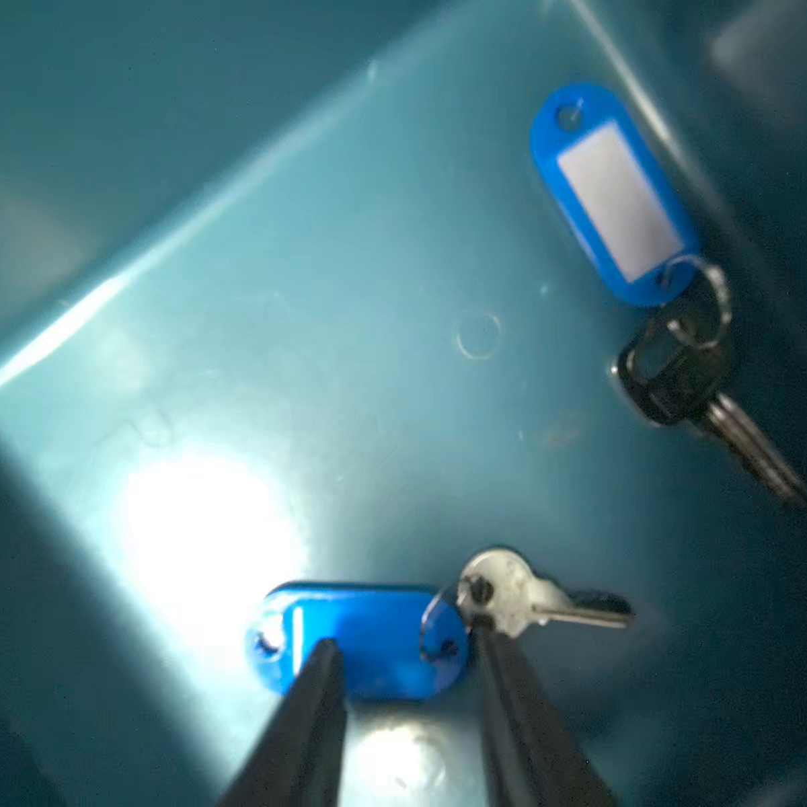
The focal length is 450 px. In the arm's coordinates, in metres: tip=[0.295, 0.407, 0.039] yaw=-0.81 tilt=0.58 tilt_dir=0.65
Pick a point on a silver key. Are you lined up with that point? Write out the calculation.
Silver key: pixel (518, 593)
Spot straight below the gripper: (411, 666)
Error right in the picture: about 0.024 m
Error up in the picture: about 0.013 m
Picture right, in the arm's axes = (cos(yaw), sin(yaw)) = (cos(-0.81), sin(-0.81)) = (0.689, -0.724)
Picture up, in the arm's axes = (-sin(yaw), cos(yaw)) = (0.724, 0.689)
Move = error right * picture right + error up * picture up = 0.024 * (0.689, -0.724) + 0.013 * (0.724, 0.689) = (0.026, -0.008) m
Goal = tip + move = (0.295, 0.407) + (0.026, -0.008) = (0.321, 0.399) m
Distance to move = sqrt(0.026^2 + (-0.008)^2) = 0.027 m
Lined up (within 0.02 m)? 0.027 >= 0.02, so no
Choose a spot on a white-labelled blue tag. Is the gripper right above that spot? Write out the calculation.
White-labelled blue tag: pixel (612, 196)
Spot straight below the gripper: (411, 666)
Error right in the picture: about 0.043 m
Error up in the picture: about 0.094 m
Picture right, in the arm's axes = (cos(yaw), sin(yaw)) = (cos(-0.81), sin(-0.81)) = (0.689, -0.724)
Picture up, in the arm's axes = (-sin(yaw), cos(yaw)) = (0.724, 0.689)
Move = error right * picture right + error up * picture up = 0.043 * (0.689, -0.724) + 0.094 * (0.724, 0.689) = (0.098, 0.034) m
Goal = tip + move = (0.295, 0.407) + (0.098, 0.034) = (0.393, 0.441) m
Distance to move = sqrt(0.098^2 + 0.034^2) = 0.104 m
Lined up (within 0.02 m)? 0.104 >= 0.02, so no
